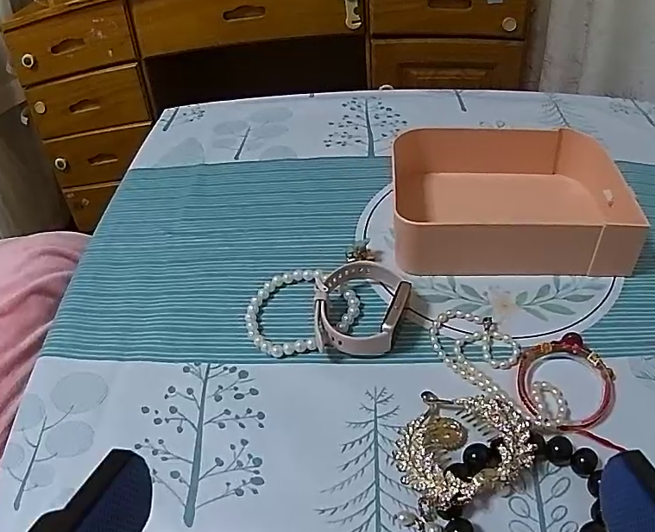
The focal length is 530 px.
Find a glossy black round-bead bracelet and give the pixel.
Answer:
(534, 509)

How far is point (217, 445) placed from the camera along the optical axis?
0.931 feet

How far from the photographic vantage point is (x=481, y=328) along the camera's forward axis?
1.069 feet

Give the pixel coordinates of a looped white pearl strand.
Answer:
(474, 345)

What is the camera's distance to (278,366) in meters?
0.320

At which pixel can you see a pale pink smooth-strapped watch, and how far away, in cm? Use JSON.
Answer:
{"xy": [362, 310], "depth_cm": 34.6}

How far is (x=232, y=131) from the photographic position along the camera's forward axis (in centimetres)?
54.2

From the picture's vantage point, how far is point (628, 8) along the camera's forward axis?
2.075ft

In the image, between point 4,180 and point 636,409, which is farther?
point 4,180

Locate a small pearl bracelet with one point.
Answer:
(280, 315)

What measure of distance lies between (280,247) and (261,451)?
16.7 cm

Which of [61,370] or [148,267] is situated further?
[148,267]

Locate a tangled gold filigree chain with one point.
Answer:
(425, 469)

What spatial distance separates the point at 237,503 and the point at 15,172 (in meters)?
1.285

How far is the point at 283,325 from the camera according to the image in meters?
0.344

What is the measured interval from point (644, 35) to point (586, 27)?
0.129 meters

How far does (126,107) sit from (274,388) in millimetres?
1040

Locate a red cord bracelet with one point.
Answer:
(564, 379)

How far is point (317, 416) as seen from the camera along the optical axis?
0.956 ft

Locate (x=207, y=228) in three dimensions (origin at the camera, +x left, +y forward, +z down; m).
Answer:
(0.098, 0.425, -0.031)

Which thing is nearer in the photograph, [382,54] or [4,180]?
[382,54]

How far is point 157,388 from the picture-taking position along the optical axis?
31.6 cm

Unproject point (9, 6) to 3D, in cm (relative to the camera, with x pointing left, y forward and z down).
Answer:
(82.2, 106.8, -67.6)
